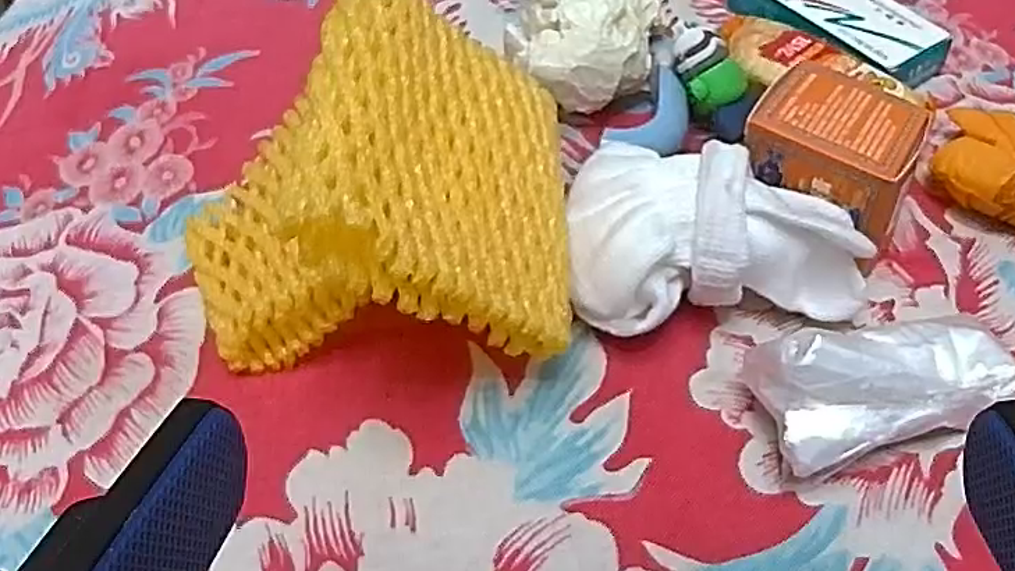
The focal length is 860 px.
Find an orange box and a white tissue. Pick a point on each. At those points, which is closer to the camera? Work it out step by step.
Orange box: pixel (829, 133), depth ~ 24.8 cm
White tissue: pixel (581, 20), depth ~ 29.5 cm
Comparison: 24.8 < 29.5
Closer: orange box
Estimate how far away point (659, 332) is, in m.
0.245
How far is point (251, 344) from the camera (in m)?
0.214
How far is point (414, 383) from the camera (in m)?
0.224
